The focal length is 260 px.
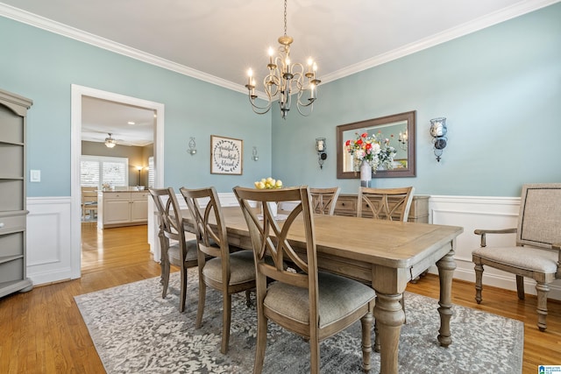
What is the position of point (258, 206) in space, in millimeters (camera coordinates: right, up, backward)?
(-261, -226, -3043)

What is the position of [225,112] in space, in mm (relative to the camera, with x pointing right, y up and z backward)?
(-887, 1206, -4211)

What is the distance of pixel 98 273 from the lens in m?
3.03

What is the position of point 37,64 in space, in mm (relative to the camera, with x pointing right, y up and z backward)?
(-2490, 1256, -2664)

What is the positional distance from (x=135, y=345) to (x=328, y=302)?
1324mm

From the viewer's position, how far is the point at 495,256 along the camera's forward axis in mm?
2096

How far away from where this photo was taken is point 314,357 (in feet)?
3.50

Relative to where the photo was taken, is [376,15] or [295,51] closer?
[376,15]

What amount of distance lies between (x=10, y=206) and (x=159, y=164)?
4.86 feet

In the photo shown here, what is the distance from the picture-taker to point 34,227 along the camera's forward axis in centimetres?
266

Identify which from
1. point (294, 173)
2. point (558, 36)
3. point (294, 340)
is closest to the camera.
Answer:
point (294, 340)

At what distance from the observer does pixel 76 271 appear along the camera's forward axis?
2.88 meters

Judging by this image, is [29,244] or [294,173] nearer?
[29,244]

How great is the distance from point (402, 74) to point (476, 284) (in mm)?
2431

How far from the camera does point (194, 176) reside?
152 inches

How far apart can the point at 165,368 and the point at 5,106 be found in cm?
265

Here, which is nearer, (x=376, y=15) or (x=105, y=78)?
(x=376, y=15)

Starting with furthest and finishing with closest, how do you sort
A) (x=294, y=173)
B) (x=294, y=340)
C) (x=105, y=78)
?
1. (x=294, y=173)
2. (x=105, y=78)
3. (x=294, y=340)

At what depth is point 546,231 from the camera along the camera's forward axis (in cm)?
218

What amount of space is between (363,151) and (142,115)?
4.88 meters

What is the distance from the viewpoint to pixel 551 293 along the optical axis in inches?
90.7

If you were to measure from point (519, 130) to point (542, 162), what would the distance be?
0.35 metres

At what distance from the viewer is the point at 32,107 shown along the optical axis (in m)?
2.64
